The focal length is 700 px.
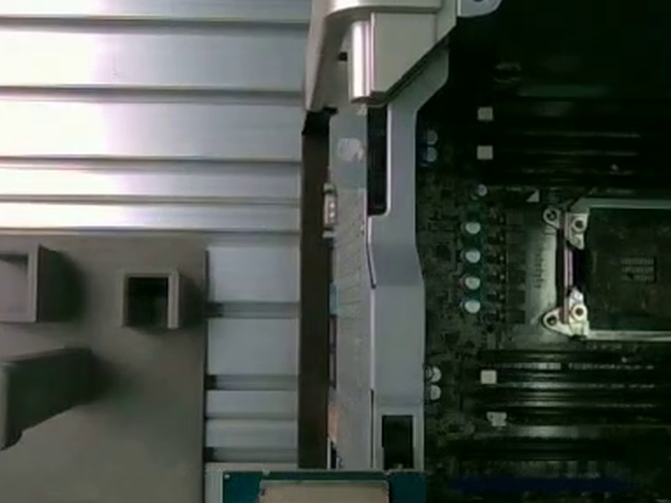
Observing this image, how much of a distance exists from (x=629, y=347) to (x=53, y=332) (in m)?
0.309

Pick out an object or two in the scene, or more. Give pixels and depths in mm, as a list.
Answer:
- open cpu socket (636, 270): 382 mm

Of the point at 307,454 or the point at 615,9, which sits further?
the point at 307,454

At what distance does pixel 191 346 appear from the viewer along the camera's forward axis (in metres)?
0.372

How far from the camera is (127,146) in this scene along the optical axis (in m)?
0.383

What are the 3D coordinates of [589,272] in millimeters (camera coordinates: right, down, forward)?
(134, 12, 379)

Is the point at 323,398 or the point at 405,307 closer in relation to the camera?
the point at 405,307

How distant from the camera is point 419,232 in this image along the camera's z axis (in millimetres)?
375

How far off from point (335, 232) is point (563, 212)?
0.125 meters

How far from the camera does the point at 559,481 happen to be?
365mm

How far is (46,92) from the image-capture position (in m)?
0.382

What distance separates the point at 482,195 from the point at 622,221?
0.256 feet

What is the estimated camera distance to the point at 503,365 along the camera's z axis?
37.1 centimetres

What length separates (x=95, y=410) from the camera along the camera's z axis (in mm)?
362

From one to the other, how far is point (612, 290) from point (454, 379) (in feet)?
0.318

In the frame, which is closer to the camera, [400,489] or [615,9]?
[400,489]

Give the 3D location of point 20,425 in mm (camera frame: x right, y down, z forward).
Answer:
(-114, 63, 240)

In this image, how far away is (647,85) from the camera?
0.371 metres
